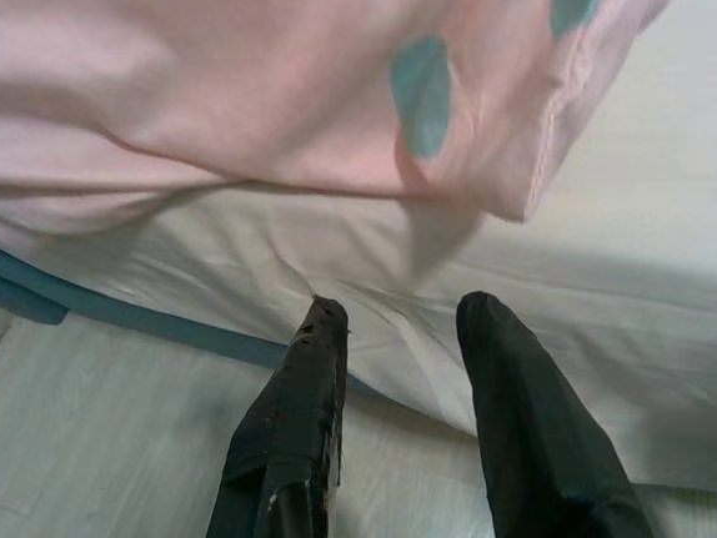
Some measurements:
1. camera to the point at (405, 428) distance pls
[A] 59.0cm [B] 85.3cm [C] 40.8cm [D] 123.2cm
[A]
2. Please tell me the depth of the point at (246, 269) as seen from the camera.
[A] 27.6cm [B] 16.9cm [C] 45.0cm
[A]
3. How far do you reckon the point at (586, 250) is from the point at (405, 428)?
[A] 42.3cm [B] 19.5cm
[A]
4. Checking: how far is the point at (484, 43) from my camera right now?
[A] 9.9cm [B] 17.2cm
[B]
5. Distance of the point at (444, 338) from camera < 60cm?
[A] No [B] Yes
[B]
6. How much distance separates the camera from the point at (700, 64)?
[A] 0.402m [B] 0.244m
[B]
